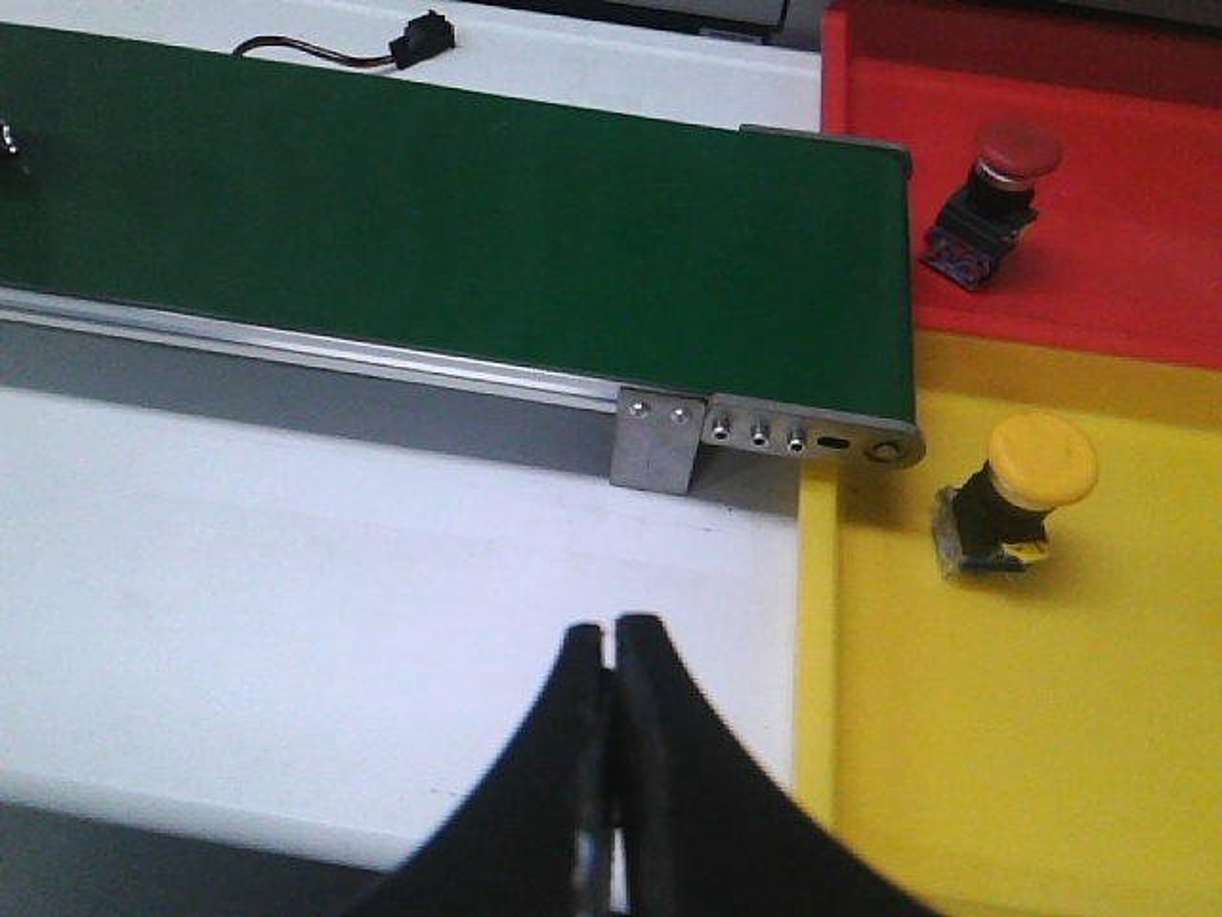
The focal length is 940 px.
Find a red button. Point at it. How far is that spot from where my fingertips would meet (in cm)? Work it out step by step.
Where the fingertips would meet: at (629, 694), depth ≈ 11.7 cm
Red button: at (1020, 148), depth ≈ 41.8 cm
Forward = object depth - fingertip depth = 41.8 - 11.7 = 30.1 cm
Right of the fingertips ≈ 18.0 cm
Down from the fingertips ≈ -15.9 cm
Straight-line distance = √(forward² + right² + down²) = √(30.1² + 18.0² + (-15.9)²) = 38.5 cm
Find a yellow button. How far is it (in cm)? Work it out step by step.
Location: (1041, 459)
Opposite edges: (990, 461), (1096, 461)
Size in the image = 1096 - 990 = 106 px
Physical size ≈ 3.6 cm
Distance from the camera = focal length · physical size / size in the image = 940 · 3.6 / 106 = 31.9 cm
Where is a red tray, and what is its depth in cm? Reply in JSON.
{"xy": [1114, 272], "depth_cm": 48.3}
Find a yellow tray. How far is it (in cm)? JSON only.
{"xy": [1012, 734], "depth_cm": 35.1}
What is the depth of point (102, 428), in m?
0.405
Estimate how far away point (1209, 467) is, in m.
0.422
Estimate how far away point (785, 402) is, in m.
0.345
